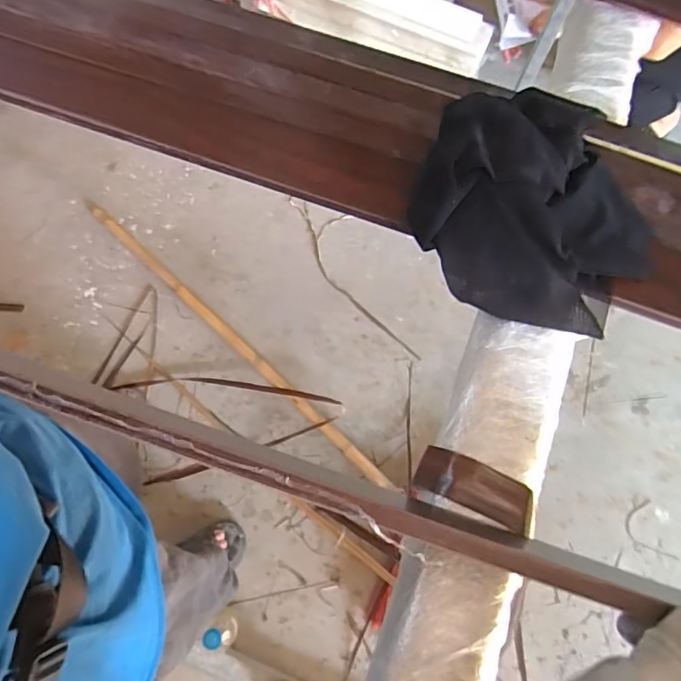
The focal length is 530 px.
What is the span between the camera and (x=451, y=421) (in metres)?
0.313

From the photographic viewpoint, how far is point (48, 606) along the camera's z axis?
0.320m

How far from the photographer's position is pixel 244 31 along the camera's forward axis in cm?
40.3

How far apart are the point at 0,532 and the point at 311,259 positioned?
1172 millimetres

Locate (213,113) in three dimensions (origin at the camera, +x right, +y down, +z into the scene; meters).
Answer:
(-0.090, -0.160, 0.374)

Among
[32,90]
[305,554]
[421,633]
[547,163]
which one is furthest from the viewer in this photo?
[305,554]

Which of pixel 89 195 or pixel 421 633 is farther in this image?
pixel 89 195

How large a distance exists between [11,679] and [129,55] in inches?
16.20

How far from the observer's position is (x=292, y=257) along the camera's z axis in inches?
54.59

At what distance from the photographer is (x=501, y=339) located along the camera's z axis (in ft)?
1.064

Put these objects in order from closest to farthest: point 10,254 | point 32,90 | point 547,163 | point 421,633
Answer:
point 421,633 → point 547,163 → point 32,90 → point 10,254

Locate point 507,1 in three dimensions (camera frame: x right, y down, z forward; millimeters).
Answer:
(422, -857, 1339)

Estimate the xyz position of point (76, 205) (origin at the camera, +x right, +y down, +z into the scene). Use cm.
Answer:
(-69.1, -35.4, 138.6)

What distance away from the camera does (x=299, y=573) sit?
44.78 inches

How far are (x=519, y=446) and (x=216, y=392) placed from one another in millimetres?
1033

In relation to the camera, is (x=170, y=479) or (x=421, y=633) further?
(x=170, y=479)

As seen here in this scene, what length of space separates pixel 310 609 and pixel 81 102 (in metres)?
1.049

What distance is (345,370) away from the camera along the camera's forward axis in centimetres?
133.1

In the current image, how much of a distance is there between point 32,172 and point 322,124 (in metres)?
1.371

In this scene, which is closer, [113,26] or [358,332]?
[113,26]

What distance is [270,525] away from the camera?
1158mm

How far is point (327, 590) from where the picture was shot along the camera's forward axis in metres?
1.124

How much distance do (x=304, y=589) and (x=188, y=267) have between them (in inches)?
32.28
